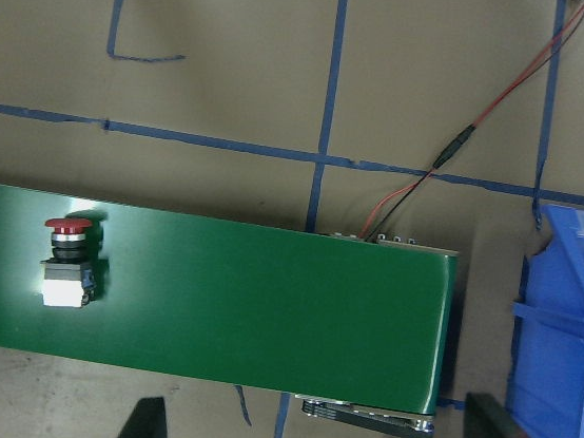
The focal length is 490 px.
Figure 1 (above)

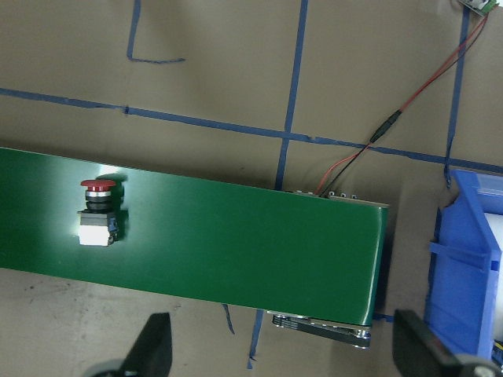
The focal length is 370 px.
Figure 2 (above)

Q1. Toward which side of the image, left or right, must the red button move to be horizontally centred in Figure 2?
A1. Right

